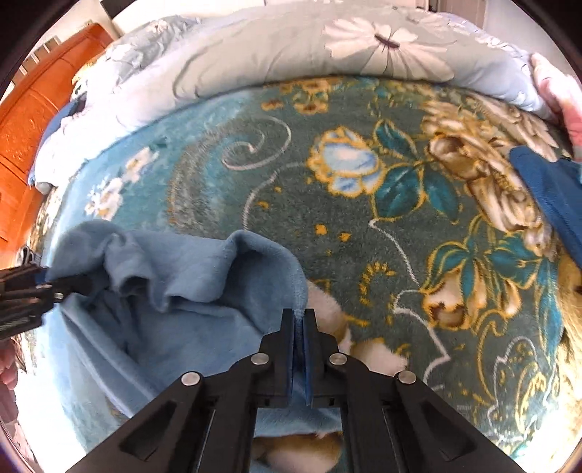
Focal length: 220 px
- Along the viewing direction, how far away is the surface at 301,191? (in mm)
- about 194 millimeters
- Along the viewing direction, how far away is the surface at 455,124? (in mm)
- about 192 millimeters
- Along the viewing direction, how far away is the surface at 186,340? (in mm)
- about 150 millimeters
- Along the viewing direction, how far away is the surface at 418,282? (in mm)
- about 147 millimeters
- Along the viewing direction, how far away is the surface at 295,195? (in mm)
- about 193 millimeters
